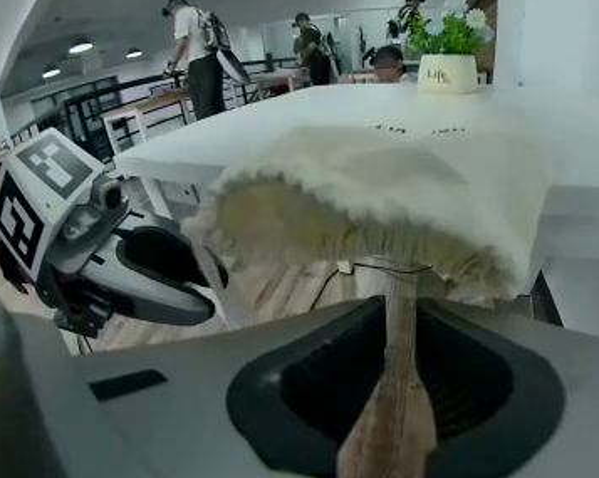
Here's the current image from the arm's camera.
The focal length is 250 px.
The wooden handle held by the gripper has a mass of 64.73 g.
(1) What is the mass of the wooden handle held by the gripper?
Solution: 64.73 g
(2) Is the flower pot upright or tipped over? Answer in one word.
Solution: Upright
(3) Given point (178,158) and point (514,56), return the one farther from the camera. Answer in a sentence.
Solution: I'd go with point (514,56).
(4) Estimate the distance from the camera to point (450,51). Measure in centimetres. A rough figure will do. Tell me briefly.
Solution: Close to 33 centimeters.
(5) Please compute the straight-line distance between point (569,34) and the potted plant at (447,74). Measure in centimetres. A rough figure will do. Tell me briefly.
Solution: 51 centimeters
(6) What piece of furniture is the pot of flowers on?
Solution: The pot of flowers is on the white table.
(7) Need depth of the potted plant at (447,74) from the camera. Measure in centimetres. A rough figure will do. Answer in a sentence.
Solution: The depth is 35 centimeters.
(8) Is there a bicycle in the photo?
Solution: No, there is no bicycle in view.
